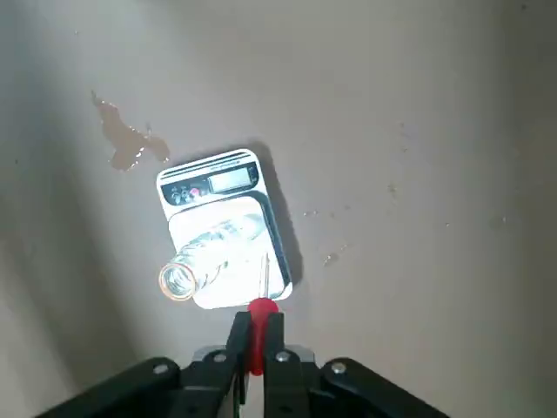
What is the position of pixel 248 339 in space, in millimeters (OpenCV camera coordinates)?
(-12, 51, 133)

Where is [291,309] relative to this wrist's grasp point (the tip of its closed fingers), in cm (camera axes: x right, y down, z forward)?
(2.5, 8.6, 32.2)

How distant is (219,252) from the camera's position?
0.423m

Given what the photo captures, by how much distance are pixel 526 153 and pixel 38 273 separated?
725 millimetres

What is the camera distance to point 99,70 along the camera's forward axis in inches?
17.82

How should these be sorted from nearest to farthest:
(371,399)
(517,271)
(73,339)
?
(371,399)
(517,271)
(73,339)

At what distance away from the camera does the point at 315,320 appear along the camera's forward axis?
1.555 feet

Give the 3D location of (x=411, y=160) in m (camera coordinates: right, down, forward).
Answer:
(0.154, -0.058, 0.395)

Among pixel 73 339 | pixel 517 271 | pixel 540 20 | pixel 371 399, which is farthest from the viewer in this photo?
pixel 73 339

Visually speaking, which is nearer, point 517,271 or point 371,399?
point 371,399

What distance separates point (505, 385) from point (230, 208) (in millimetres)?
426

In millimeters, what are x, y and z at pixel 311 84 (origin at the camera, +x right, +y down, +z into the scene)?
(37, -148, 397)

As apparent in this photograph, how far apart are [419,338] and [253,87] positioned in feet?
1.280

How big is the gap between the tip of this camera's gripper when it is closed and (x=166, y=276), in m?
0.223

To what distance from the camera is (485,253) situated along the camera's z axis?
402mm

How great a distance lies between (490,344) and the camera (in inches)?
16.87

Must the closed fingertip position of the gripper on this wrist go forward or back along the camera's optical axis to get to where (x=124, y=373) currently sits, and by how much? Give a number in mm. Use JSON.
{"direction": "back", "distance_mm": 54}

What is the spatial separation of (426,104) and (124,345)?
0.578 m

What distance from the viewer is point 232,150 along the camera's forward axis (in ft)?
1.438

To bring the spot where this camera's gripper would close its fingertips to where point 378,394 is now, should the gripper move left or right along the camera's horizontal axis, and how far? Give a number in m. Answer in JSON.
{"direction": "right", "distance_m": 0.035}

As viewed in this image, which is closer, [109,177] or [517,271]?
[517,271]

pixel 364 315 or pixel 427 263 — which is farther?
pixel 364 315

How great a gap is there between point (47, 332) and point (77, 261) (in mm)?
169

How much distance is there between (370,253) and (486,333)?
17.9cm

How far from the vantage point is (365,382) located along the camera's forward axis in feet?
0.308

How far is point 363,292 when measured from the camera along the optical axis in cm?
44.8

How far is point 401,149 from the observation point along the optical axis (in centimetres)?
39.4
